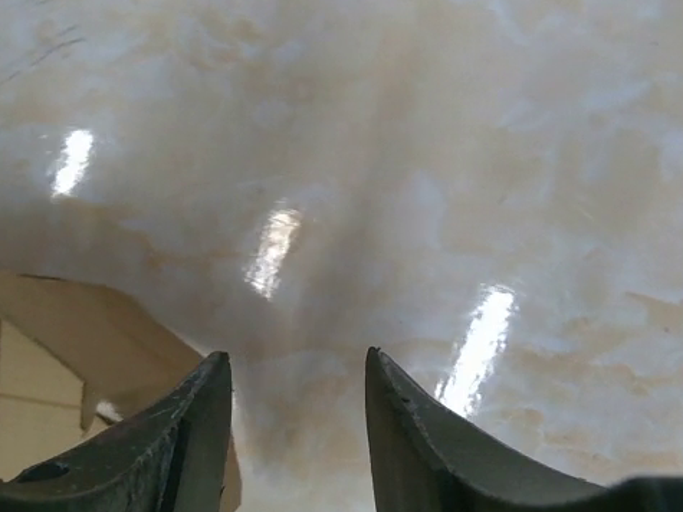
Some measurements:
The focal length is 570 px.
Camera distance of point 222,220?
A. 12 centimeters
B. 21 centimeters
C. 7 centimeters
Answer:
B. 21 centimeters
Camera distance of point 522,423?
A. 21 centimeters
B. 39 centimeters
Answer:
A. 21 centimeters
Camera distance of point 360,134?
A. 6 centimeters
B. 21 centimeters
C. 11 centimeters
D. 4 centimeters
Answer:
B. 21 centimeters
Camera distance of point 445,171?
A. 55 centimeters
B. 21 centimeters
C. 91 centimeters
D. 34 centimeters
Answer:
B. 21 centimeters
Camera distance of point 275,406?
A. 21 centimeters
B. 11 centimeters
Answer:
A. 21 centimeters
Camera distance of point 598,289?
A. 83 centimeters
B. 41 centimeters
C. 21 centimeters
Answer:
C. 21 centimeters
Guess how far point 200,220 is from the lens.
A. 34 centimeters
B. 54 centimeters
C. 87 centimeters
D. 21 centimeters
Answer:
D. 21 centimeters
